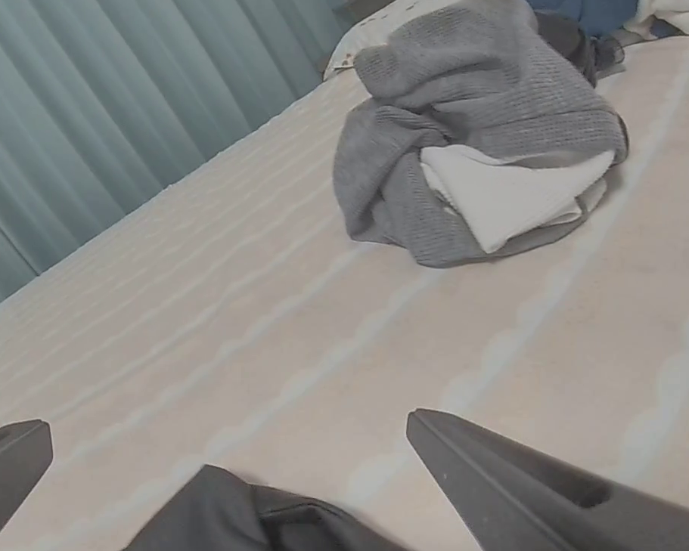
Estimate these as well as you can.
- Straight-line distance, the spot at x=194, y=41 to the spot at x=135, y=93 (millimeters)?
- 280mm.
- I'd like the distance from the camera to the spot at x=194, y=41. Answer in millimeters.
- 1130mm.
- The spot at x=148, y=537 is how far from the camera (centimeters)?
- 15.2cm.
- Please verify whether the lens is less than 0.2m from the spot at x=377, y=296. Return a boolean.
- False
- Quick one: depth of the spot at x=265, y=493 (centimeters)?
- 16.8cm.
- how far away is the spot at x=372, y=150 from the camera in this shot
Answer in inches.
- 12.2in.
